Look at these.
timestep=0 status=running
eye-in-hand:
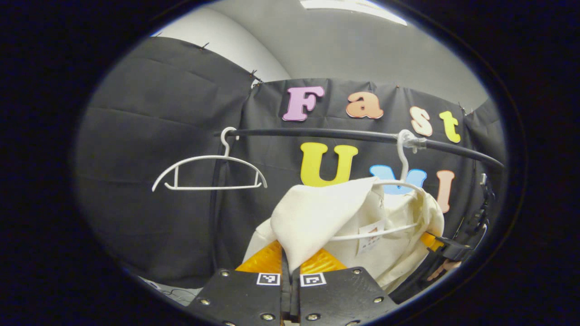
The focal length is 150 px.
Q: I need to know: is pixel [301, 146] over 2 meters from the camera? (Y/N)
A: N
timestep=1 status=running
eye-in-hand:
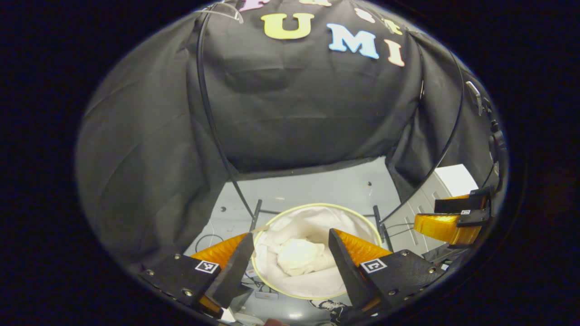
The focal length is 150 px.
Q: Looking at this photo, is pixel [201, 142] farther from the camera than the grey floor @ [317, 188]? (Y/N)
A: N
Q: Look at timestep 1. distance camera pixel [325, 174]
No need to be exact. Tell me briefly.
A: The camera is 0.44 meters from pixel [325, 174].
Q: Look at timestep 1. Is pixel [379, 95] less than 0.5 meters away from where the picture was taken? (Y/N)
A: Y
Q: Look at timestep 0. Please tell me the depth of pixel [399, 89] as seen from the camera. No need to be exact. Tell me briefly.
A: It's 0.65 meters away.
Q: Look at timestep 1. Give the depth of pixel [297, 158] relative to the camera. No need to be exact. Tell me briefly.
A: Approximately 0.43 meters.
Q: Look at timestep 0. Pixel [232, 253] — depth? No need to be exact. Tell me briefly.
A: About 0.88 meters from the camera.
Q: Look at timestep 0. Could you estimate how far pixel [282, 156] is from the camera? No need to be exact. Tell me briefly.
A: The depth is 0.90 meters.
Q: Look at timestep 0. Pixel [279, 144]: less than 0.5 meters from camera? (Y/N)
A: N
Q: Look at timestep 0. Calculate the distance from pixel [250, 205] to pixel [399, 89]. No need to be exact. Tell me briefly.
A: My estimate is 1.40 meters.
